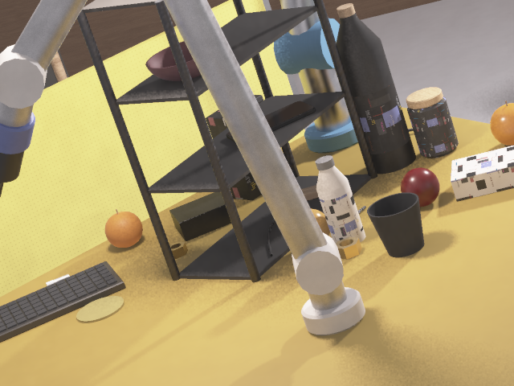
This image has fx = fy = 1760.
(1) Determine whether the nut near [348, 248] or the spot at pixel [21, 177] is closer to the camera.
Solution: The nut near [348, 248].
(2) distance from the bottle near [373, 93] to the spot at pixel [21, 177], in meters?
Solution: 0.83 m.
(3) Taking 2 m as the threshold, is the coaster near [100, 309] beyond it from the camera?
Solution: Yes.
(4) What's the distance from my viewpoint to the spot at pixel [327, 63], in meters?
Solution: 3.33 m.
